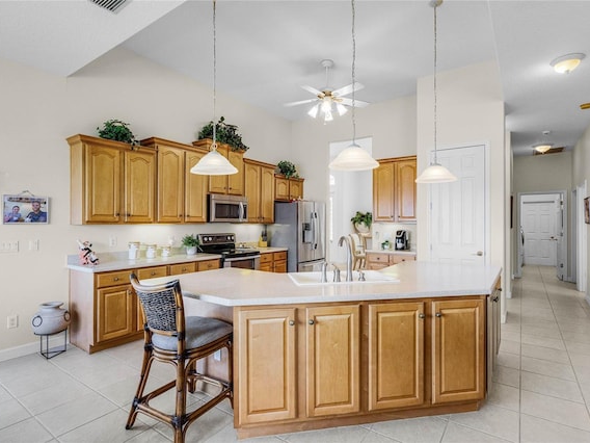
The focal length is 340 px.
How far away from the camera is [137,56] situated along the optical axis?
442 centimetres

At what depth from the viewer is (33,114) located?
3.52 m

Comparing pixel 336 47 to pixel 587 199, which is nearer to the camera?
pixel 336 47

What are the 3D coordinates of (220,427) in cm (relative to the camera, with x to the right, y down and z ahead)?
(-48, 133, 218)

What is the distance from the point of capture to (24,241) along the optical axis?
3.44 meters

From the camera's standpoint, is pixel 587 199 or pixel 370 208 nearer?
pixel 587 199

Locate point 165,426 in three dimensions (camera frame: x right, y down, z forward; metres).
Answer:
(-0.84, 1.33, 2.19)

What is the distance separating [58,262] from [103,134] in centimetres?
149

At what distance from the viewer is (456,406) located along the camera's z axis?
226cm

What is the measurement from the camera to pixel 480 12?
3313 millimetres

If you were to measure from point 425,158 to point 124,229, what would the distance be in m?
4.15

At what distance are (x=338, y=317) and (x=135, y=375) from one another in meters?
2.01

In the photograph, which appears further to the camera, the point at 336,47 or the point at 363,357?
the point at 336,47

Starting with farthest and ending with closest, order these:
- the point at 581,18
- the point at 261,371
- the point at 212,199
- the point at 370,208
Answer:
the point at 370,208 → the point at 212,199 → the point at 581,18 → the point at 261,371

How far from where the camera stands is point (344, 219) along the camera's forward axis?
34.3 ft

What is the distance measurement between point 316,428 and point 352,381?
1.29 feet

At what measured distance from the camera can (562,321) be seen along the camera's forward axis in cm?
436

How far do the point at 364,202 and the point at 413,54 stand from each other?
663 centimetres

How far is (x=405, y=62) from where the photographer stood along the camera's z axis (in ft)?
14.5

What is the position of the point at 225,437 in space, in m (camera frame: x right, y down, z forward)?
(-0.42, 1.33, 2.08)

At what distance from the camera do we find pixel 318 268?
6.51 metres

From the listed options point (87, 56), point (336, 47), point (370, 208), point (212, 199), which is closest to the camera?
point (87, 56)

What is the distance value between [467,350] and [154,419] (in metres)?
2.14
